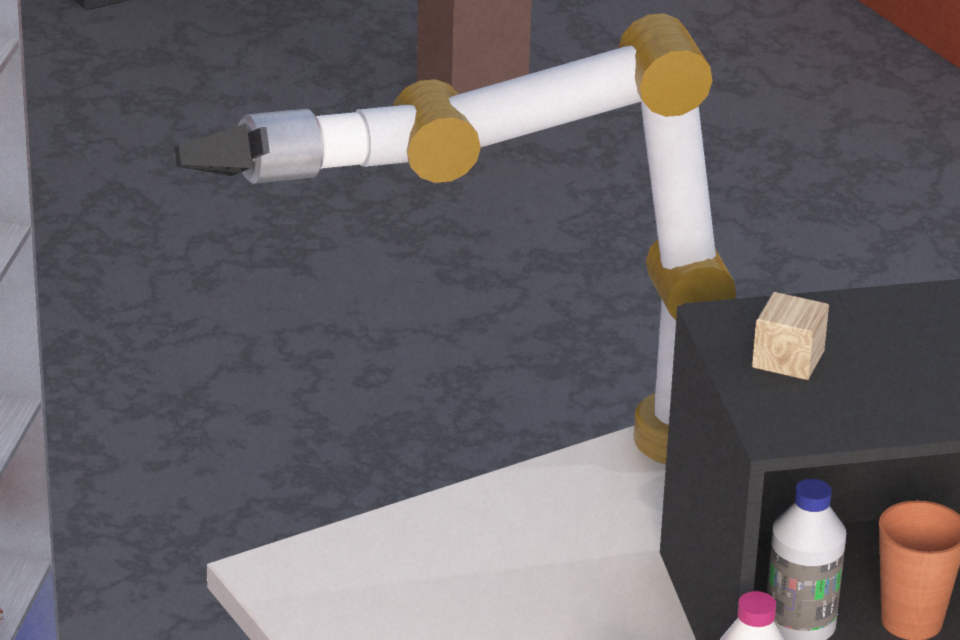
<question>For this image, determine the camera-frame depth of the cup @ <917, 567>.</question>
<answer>Approx. 2.62 m.</answer>
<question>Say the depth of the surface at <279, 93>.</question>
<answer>Approx. 4.89 m.</answer>
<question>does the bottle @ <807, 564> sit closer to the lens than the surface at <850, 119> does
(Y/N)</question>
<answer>Y.</answer>
